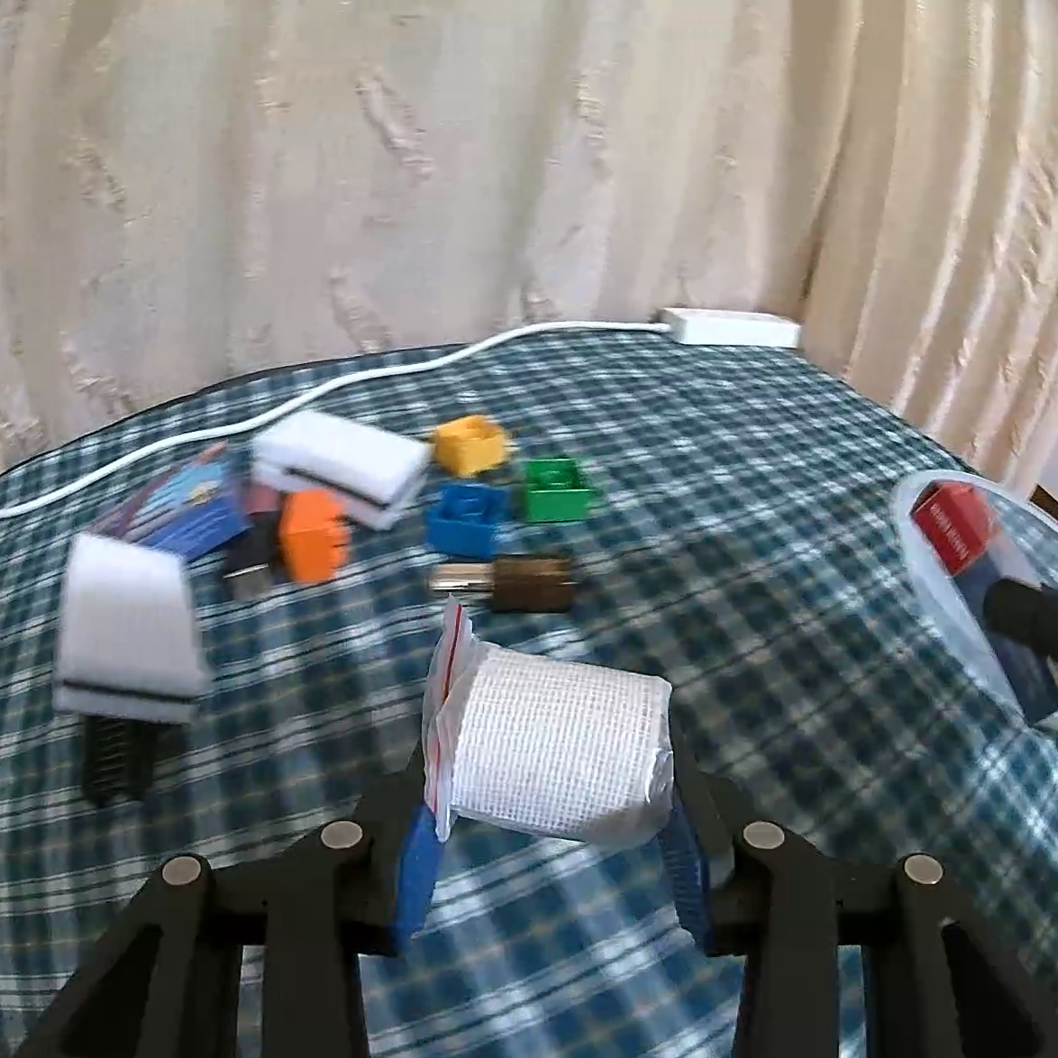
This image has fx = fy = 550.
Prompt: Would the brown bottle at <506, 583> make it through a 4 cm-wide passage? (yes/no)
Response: yes

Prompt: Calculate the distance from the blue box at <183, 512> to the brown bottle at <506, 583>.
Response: about 15.5 cm

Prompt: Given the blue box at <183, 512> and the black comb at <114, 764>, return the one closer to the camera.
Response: the black comb

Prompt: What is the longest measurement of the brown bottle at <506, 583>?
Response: about 6.2 cm

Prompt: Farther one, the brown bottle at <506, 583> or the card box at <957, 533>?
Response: the brown bottle

